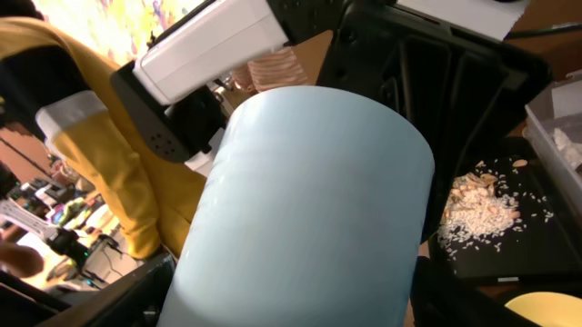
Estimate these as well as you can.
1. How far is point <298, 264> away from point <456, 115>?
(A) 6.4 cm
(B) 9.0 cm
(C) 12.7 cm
B
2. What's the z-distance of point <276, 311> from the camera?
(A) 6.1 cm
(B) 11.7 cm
A
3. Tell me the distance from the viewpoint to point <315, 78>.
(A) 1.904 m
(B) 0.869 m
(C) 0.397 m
B
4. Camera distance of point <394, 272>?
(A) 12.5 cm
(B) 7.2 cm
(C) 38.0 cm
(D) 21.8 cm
B
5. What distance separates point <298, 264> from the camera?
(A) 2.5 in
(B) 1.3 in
A
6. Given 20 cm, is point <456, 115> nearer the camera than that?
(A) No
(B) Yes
B
